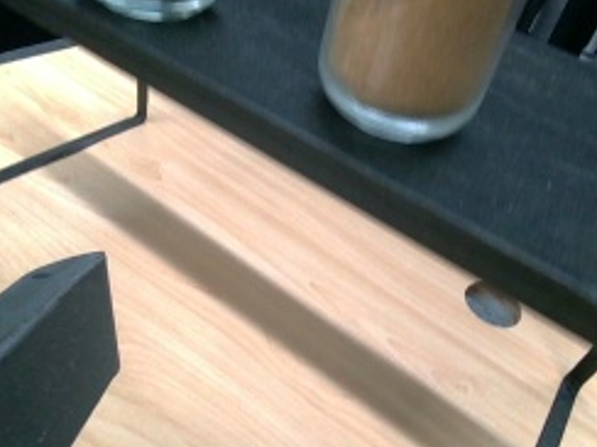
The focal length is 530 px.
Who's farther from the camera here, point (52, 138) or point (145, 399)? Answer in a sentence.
I'd go with point (52, 138).
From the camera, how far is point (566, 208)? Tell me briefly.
Approximately 16.2 centimetres.
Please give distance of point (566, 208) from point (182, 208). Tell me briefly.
~31.3 centimetres
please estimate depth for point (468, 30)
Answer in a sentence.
That's 15.5 centimetres.
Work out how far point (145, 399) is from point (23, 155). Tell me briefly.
Close to 23.9 centimetres.
